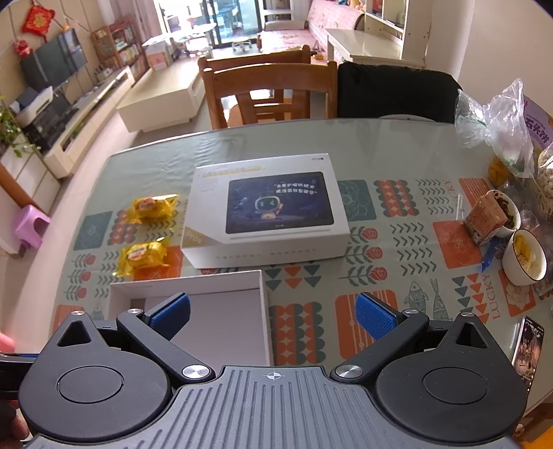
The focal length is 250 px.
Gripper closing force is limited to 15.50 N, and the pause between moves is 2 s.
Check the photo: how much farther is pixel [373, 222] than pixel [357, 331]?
by 96 millimeters
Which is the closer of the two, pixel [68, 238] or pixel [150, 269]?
Going with pixel [150, 269].
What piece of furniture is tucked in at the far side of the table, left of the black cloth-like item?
A wooden chair
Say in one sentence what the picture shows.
A black two-fingered gripper is held over a home dining table with boxes, small packets and other household items on it.
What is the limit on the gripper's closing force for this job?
15.50 N
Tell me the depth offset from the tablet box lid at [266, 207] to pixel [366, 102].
Around 266 millimeters, I think.
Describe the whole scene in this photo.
A dining table with a patterned cloth holds a white box with a dark picture on its top, an open white tray or lid, and two shiny gold packets, with cups and a clear plastic bag at the right. Two black gripper fingers with blue tips reach in from the bottom. Behind the table are wooden chairs and a living area with a television on the left.
